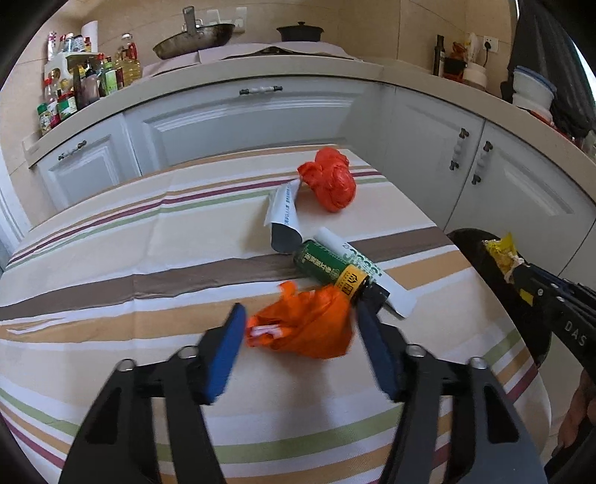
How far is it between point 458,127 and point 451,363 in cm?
60.6

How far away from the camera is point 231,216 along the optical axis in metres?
0.226

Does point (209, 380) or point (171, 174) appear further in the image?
point (171, 174)

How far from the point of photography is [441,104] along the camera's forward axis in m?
0.431

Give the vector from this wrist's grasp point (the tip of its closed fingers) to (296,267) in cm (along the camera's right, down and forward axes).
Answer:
(-0.4, -2.1, 4.8)

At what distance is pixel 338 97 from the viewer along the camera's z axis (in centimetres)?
60.0

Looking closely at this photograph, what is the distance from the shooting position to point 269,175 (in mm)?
289

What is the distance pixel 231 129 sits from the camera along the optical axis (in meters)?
0.572

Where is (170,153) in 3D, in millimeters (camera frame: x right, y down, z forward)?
(-385, -284, 547)

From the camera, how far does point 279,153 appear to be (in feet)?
1.144

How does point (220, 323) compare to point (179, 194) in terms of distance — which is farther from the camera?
point (179, 194)

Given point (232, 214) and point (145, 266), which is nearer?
point (145, 266)

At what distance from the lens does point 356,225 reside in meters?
0.215

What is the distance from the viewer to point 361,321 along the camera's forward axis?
10.7 cm

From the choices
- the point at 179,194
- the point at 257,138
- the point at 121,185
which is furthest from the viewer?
the point at 257,138

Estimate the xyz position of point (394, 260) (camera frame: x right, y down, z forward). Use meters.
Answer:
(0.079, 0.009, 0.184)

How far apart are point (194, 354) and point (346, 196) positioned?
0.607ft

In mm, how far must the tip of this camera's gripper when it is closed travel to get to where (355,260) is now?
62

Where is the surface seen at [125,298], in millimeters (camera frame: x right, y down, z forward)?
(-149, 41, 148)

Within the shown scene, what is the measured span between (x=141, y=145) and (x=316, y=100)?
1.774 feet

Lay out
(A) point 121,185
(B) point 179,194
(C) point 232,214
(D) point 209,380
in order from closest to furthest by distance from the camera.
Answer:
(D) point 209,380 < (C) point 232,214 < (B) point 179,194 < (A) point 121,185

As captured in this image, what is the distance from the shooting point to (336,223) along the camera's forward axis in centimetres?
21.8

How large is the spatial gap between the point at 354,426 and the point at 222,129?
69.2 centimetres

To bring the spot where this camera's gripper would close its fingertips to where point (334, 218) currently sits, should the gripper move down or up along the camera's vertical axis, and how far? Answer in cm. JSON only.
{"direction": "up", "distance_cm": 6.7}

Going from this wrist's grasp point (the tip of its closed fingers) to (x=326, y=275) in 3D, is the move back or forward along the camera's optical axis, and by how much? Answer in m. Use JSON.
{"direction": "forward", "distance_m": 0.022}

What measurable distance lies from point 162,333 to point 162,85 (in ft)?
1.982

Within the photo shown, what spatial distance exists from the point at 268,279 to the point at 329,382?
0.087 metres
